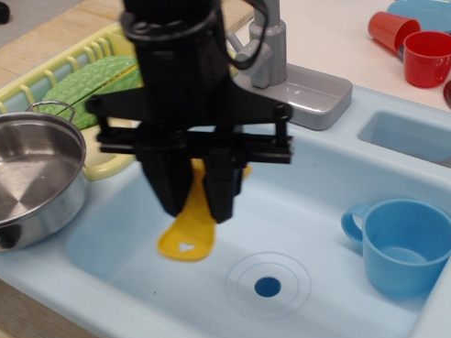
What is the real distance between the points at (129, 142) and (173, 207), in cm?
4.1
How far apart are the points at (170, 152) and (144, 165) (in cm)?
1.5
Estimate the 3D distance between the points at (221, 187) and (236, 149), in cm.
2.1
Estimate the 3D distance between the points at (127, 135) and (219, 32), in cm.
7.0
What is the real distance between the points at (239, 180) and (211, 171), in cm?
3.5
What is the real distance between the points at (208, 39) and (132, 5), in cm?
3.6
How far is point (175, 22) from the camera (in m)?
0.223
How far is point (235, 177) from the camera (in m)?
0.276
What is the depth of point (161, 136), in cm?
28.1
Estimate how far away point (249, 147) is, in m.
0.271
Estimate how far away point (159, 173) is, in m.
0.282
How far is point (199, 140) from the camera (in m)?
0.277
